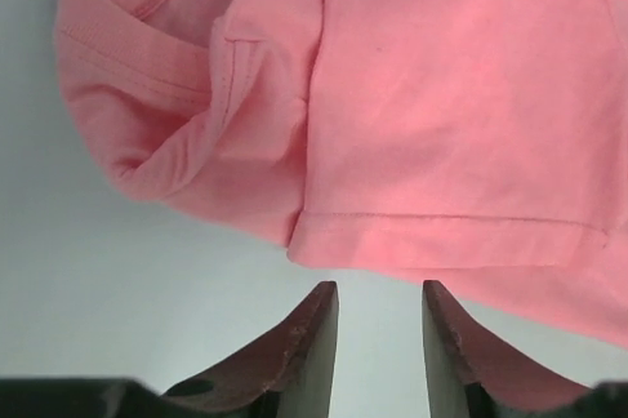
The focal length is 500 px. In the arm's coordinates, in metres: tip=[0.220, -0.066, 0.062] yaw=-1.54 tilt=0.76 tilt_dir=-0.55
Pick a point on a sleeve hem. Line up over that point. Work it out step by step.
Sleeve hem: at (444, 230)
Going straight down, the gripper lands at: (318, 244)
Offset right in the picture ≈ 0.060 m
Offset up in the picture ≈ -0.004 m
Picture right, in the arm's axes = (cos(yaw), sin(yaw)) = (cos(-1.54), sin(-1.54)) = (0.031, -1.000)
Picture up, in the arm's axes = (-sin(yaw), cos(yaw)) = (1.000, 0.031)
Move = offset right * picture right + offset up * picture up = 0.060 * (0.031, -1.000) + (-0.004) * (1.000, 0.031) = (-0.002, -0.060) m
Goal = tip + move = (0.220, -0.066) + (-0.002, -0.060) = (0.218, -0.126) m
Distance to move = sqrt((-0.002)^2 + (-0.060)^2) = 0.060 m
Already lined up (within 0.02 m)? 0.060 >= 0.02, so no
